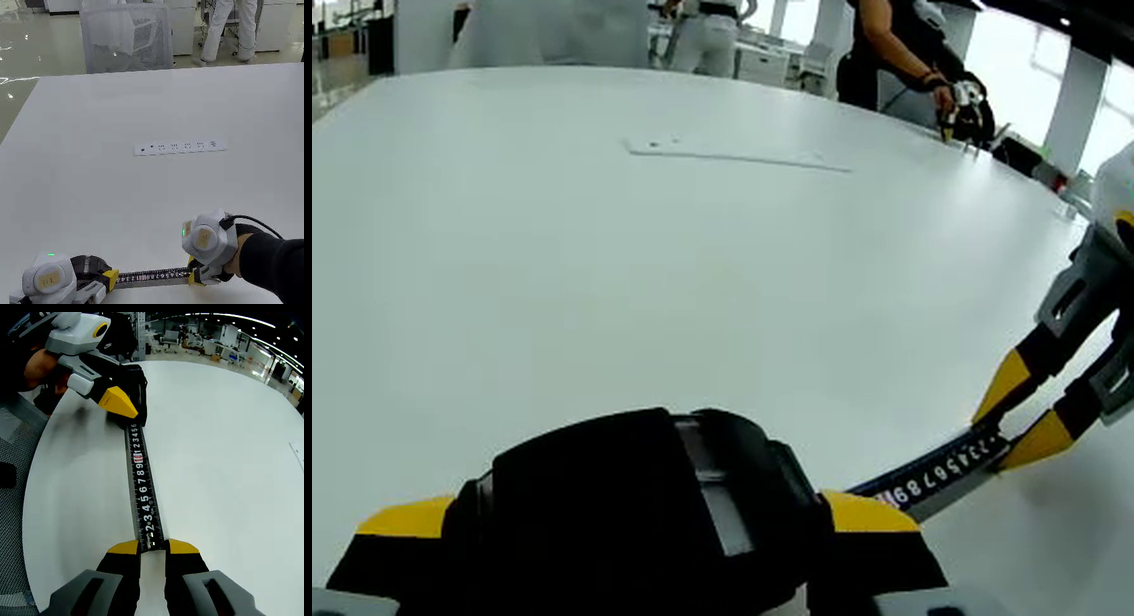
| which farther the black tape measure case at <632, 551> vs the spot at <678, 359> | spot at <678, 359> |
| farther from camera (the spot at <521, 248> vs the spot at <866, 467>) | spot at <521, 248> |
| camera depth of the spot at <862, 201> (metres) | 0.482 |
| line length the spot at <866, 467> to the black tape measure case at <632, 551> (metres) | 0.156 |
| the spot at <348, 492> z-depth (metres) | 0.108 |
